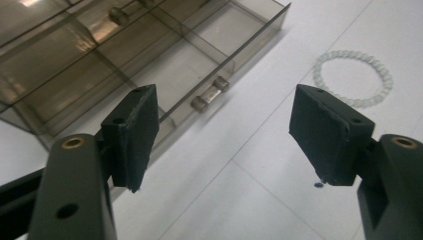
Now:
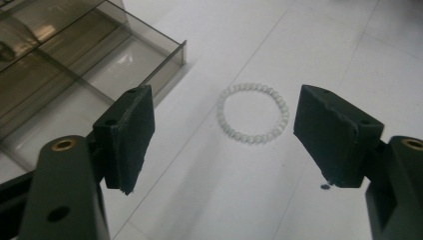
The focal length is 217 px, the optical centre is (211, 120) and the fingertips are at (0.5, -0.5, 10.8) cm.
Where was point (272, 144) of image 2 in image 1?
[373, 110]
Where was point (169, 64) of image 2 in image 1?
[266, 30]
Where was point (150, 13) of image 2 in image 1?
out of view
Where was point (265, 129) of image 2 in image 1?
[366, 94]
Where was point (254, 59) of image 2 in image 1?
[352, 29]
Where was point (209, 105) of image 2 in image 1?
[305, 68]
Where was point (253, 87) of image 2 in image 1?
[352, 55]
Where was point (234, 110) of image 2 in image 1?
[331, 75]
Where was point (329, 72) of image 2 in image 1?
out of view
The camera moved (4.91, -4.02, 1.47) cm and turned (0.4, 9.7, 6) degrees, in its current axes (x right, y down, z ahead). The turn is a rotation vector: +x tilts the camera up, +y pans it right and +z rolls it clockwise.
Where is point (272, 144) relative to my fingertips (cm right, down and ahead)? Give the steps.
Same point in image 1: (373, 110)
Lens distortion: small
With the camera's turn undone = (373, 110) rotated by (-0.4, -9.7, -6) degrees = (320, 99)
Parallax in x = 320 - 272 = 48 px
Pixels from centre = 320 - 211 = 109 px
Depth = (focal length * move right - pixels from centre * move ahead) / parallax = (217 * 4.91 - 109 * 1.47) / 48 = (1065.47 - 160.23) / 48 = 905.24 / 48 = 18.9 cm
Right of the camera = (x - centre x) * depth / focal length = (272 - 211) * 18.9 / 217 = 5.3 cm
Down from the camera = (y - centre y) * depth / focal length = (144 - 120) * 18.9 / 217 = 2.1 cm
Offset = (right, down, depth) - fingertips = (5.3, 2.1, 18.9) - (0.5, -0.5, 10.8) = (4.8, 2.6, 8.1) cm
Between the fingers? no
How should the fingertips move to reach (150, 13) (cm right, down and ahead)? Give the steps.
Same point in image 1: out of view, so can't triangulate
Depth ~ 24.2 cm
Right of the camera = (x - centre x) * depth / focal length = (150 - 211) * 24.2 / 217 = -6.8 cm
Down from the camera = (y - centre y) * depth / focal length = (13 - 120) * 24.2 / 217 = -11.9 cm
Offset = (right, down, depth) - fingertips = (-6.8, -11.9, 24.2) - (0.5, -0.5, 10.8) = (-7.3, -11.4, 13.4) cm
Between the fingers? no
